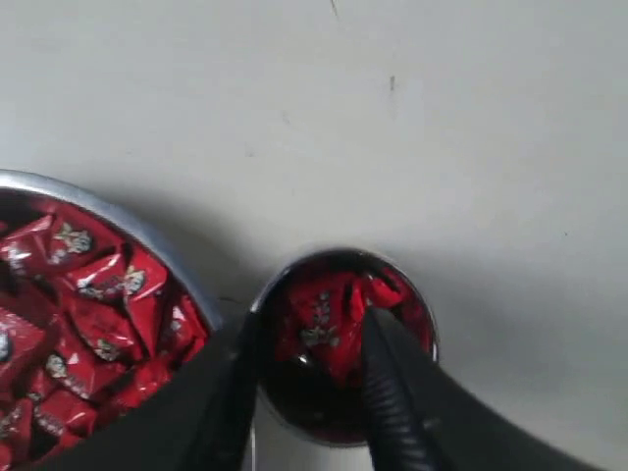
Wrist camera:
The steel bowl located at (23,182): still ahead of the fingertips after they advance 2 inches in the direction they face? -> yes
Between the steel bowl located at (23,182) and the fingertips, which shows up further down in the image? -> In the image, the fingertips appear further down.
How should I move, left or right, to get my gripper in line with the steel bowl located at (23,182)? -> For the steel bowl located at (23,182), it's left.
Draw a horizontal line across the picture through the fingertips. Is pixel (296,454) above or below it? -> In the picture, pixel (296,454) is below the fingertips.
